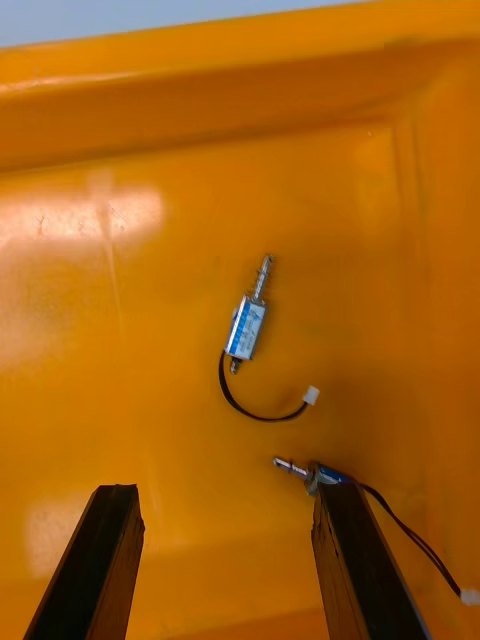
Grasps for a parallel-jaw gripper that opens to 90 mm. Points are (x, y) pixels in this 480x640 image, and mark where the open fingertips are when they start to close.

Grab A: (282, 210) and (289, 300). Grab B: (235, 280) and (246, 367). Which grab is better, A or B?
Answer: B

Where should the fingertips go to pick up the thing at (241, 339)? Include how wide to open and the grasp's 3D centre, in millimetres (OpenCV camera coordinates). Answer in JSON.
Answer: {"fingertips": [[209, 315], [277, 332]], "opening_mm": 36, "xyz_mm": [7, 7, 201]}

